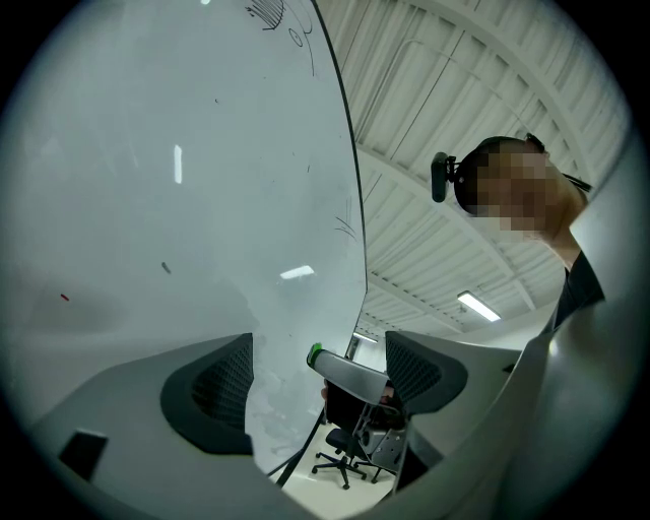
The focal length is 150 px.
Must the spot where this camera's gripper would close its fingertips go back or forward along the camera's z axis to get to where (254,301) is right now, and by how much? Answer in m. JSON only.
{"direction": "forward", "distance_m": 0.046}

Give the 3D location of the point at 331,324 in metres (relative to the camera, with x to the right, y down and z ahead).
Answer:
(0.019, 0.184, 0.414)

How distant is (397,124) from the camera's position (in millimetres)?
1040

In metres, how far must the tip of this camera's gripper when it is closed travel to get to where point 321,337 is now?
0.283

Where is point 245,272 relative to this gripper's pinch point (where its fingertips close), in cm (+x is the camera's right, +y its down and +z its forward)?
(-8.7, -4.0, 3.2)

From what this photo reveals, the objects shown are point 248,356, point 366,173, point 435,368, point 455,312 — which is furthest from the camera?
point 455,312

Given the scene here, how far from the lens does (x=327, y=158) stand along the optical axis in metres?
0.256

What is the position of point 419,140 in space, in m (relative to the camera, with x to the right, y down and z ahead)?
(0.877, -1.100, 1.063)

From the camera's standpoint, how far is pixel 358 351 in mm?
4557

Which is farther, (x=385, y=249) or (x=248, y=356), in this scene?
(x=385, y=249)

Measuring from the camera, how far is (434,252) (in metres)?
1.881

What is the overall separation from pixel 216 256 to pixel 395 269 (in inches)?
105.83

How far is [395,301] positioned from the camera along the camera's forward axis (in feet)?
9.795

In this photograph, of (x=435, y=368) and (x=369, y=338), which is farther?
(x=369, y=338)

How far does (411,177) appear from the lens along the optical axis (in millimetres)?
1273

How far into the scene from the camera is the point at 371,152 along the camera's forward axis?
1.273 meters

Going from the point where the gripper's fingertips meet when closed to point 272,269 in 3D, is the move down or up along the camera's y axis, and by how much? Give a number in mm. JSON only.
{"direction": "up", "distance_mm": 42}

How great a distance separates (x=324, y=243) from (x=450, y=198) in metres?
1.815

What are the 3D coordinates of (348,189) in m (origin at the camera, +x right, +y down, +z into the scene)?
(0.064, -0.187, 0.382)

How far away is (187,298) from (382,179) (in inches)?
71.77

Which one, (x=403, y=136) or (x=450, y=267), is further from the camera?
(x=450, y=267)

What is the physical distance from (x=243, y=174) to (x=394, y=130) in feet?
5.398

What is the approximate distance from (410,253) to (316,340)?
218.6 centimetres

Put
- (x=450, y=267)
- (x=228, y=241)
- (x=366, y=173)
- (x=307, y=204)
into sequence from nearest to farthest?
1. (x=228, y=241)
2. (x=307, y=204)
3. (x=366, y=173)
4. (x=450, y=267)

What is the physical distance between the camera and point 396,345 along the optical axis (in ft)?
0.235

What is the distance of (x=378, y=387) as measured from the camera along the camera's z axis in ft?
0.386

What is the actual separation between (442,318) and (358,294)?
330.0 centimetres
